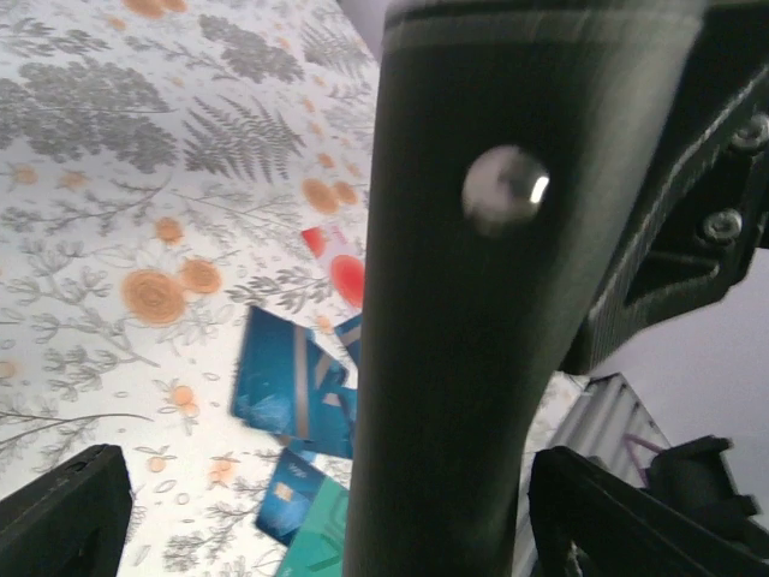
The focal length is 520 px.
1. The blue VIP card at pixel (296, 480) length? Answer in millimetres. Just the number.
51
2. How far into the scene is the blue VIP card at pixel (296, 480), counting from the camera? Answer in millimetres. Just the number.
323
